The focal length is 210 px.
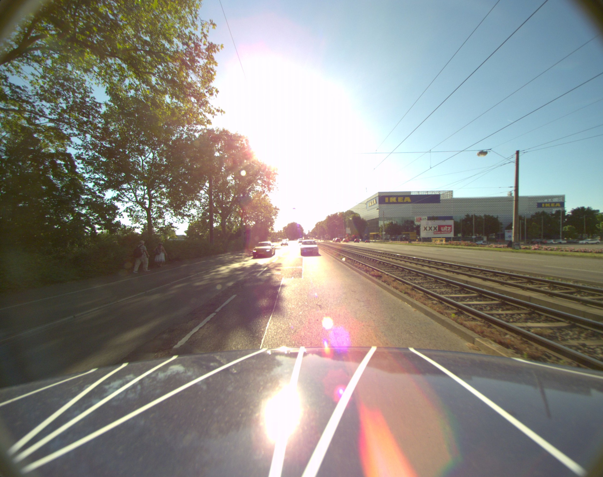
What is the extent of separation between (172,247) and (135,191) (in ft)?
14.6

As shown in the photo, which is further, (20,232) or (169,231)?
(169,231)

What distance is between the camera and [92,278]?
9.19m

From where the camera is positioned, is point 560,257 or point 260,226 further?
point 260,226

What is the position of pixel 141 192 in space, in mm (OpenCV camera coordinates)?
(-12883, -3872, 16936)

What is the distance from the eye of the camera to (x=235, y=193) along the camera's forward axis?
108 ft

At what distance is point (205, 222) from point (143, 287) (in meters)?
20.7

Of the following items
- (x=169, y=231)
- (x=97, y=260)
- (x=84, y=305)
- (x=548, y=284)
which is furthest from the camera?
(x=169, y=231)

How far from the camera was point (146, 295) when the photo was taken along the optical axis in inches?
278

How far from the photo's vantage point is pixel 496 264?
1281 centimetres

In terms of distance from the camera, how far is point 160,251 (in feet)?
41.4

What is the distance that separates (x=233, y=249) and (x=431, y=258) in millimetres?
23900

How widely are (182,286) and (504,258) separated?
22041 millimetres

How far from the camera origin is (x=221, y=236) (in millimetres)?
30339

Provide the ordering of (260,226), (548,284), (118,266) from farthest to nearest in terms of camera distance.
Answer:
(260,226) > (118,266) > (548,284)

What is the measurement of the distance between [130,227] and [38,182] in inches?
287

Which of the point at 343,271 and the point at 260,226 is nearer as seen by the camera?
the point at 343,271

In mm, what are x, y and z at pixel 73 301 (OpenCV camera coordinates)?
(-6736, 1779, 6217)

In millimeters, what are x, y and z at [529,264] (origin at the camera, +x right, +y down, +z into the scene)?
(13519, 1411, 12643)

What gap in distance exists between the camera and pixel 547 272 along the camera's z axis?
9960mm

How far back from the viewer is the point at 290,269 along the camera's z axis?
11.3 metres

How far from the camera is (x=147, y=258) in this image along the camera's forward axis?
36.2ft

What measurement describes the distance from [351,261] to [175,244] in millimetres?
13591
